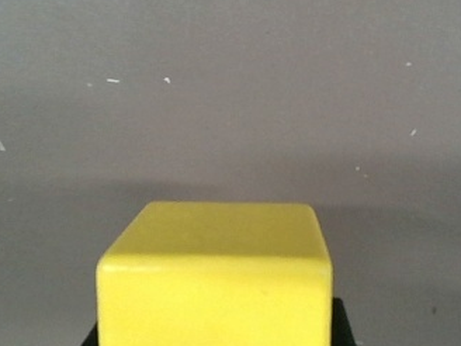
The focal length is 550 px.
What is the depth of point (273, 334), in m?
0.117
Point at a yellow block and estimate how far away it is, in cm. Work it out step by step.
Position in the image: (214, 290)
Edge pixels: (99, 334), (329, 334)
Span in pixels = 329 - 99 = 230 px
Physical span ≈ 5.0 cm
Distance = focal length · physical span / span in pixels = 550 · 5.0 / 230 = 12.0 cm
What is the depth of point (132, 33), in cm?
21.1
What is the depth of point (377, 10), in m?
0.207
